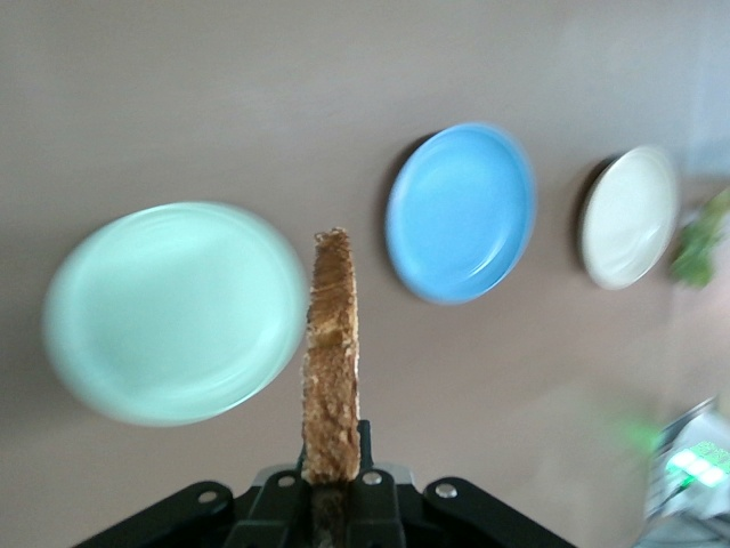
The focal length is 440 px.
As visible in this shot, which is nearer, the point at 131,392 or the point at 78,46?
the point at 78,46

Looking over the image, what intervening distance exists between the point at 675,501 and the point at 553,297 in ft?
2.320

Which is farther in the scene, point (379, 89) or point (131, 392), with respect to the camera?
point (379, 89)

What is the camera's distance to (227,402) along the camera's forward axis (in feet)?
1.405

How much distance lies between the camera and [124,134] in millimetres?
356

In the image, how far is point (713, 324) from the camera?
0.886m

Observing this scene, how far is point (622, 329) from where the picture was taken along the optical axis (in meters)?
0.739

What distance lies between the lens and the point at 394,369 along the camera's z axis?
53.8 centimetres

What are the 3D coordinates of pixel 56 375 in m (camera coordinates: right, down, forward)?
(-0.265, 0.082, 0.372)

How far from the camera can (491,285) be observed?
1.778 feet

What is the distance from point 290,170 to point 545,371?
19.31 inches

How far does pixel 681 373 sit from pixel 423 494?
98.5 centimetres

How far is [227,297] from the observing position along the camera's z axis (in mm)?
417

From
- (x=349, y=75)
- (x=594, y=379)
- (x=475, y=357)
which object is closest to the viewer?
(x=349, y=75)

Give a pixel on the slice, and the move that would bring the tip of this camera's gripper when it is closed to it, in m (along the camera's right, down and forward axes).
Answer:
(332,354), offset (0.000, -0.041, -0.039)

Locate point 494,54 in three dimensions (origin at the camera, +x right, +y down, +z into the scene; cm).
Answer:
(14.3, -25.5, 49.9)

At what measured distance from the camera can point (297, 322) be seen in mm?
445

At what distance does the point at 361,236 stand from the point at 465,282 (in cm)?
15.0

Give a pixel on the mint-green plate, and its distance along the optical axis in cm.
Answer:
(172, 314), 39.8 cm
